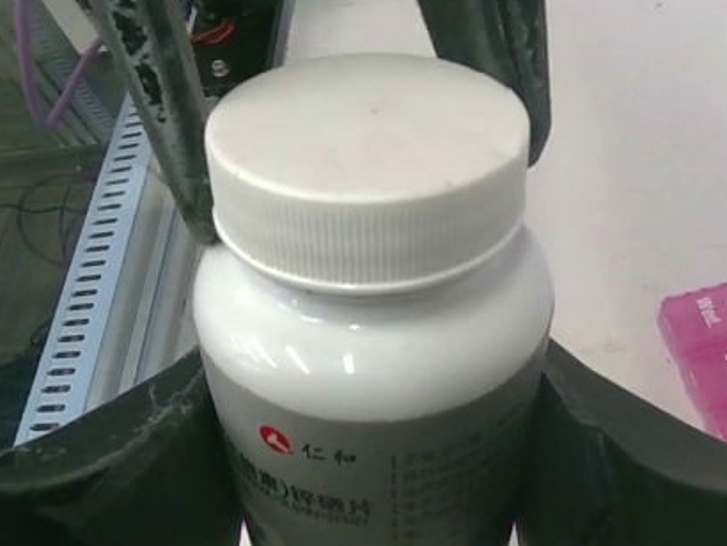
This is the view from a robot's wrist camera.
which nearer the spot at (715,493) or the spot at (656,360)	The spot at (715,493).
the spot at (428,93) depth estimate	8.8 cm.
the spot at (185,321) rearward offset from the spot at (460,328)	33.6 cm.
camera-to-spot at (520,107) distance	8.4 cm.
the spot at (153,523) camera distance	8.2 cm.
